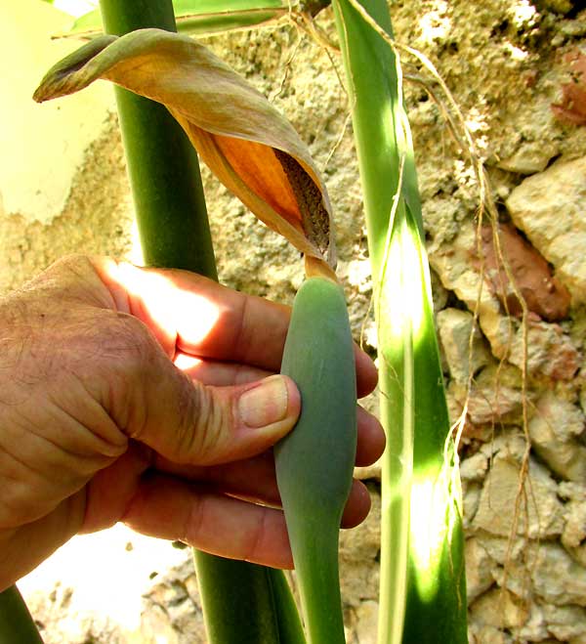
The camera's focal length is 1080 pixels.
<question>depth of the curled dry leaf tip
(A) 17 centimetres
(B) 34 centimetres</question>
<answer>B</answer>
<question>So how far away from us is the spot at 175,304 in this picture?
(A) 22 centimetres
(B) 12 centimetres
(C) 41 centimetres</question>
<answer>C</answer>
<question>I'd like the distance from the camera to the spot at 415,517.
(A) 108 centimetres
(B) 64 centimetres
(C) 38 centimetres</question>
<answer>C</answer>
<question>Let me know the depth of the spot at 108,274.
(A) 41 centimetres
(B) 17 centimetres
(C) 27 centimetres</question>
<answer>A</answer>
<question>Find the distance between the spot at 208,428 and the camera.
(A) 114 centimetres
(B) 65 centimetres
(C) 200 centimetres
(D) 37 centimetres</question>
<answer>D</answer>
<question>Estimate the real-world distance between the spot at 208,428 and the curled dry leaf tip at 218,129.
(A) 10 centimetres
(B) 6 centimetres</question>
<answer>A</answer>
